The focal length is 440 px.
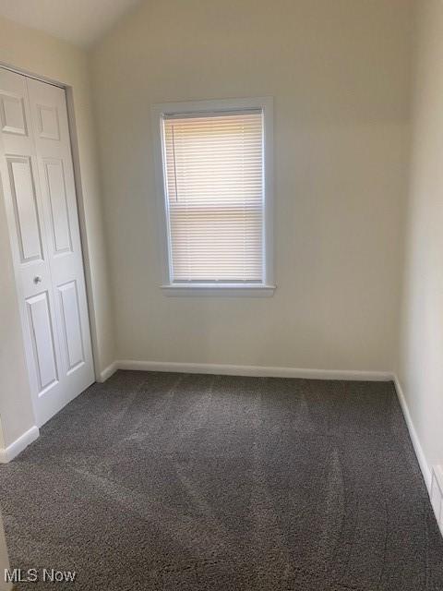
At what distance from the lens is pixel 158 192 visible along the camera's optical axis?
3.33m

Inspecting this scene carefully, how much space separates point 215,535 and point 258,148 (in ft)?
8.03

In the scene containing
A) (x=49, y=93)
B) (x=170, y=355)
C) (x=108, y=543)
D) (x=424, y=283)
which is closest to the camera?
(x=108, y=543)

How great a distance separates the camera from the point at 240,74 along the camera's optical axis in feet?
10.0

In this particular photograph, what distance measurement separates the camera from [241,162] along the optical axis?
3.20m

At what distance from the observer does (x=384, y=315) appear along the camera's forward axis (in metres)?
3.22

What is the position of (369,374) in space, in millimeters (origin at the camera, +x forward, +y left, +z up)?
(3348, -1122, -598)

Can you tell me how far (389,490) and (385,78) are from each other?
8.16 feet

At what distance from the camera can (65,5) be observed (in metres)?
2.58

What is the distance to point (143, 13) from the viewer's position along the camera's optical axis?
10.1 feet

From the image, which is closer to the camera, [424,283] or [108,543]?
[108,543]

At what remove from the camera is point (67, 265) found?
3.09 meters

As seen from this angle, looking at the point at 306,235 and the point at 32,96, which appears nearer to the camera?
the point at 32,96

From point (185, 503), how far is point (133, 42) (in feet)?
9.89

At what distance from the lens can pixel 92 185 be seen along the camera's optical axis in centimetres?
330

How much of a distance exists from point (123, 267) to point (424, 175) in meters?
2.25

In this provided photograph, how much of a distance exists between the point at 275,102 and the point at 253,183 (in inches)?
21.9

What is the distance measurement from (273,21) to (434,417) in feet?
8.64

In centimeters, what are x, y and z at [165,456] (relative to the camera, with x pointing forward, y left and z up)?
(249, 31, -91)

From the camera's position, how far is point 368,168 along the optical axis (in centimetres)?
302

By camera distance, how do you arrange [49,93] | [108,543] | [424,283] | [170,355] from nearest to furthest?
[108,543] → [424,283] → [49,93] → [170,355]

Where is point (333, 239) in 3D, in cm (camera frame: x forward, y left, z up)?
(318, -81, 40)
